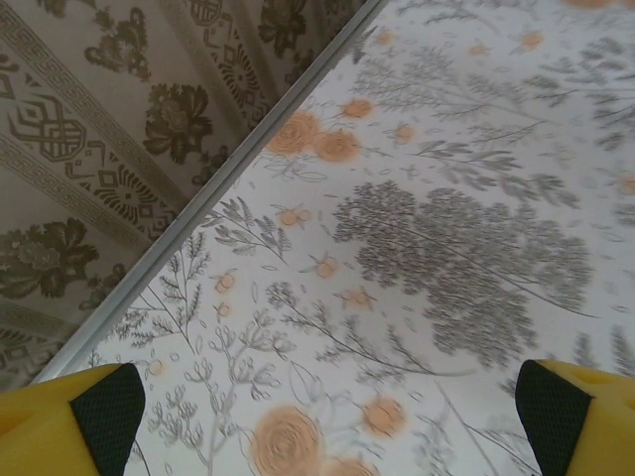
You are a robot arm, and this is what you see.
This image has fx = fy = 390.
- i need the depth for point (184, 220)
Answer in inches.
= 11.9
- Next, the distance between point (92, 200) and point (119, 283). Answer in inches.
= 3.2
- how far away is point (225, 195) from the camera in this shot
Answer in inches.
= 11.5
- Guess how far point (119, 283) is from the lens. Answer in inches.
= 12.9
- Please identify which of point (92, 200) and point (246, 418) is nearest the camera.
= point (246, 418)
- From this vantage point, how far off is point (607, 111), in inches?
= 10.3
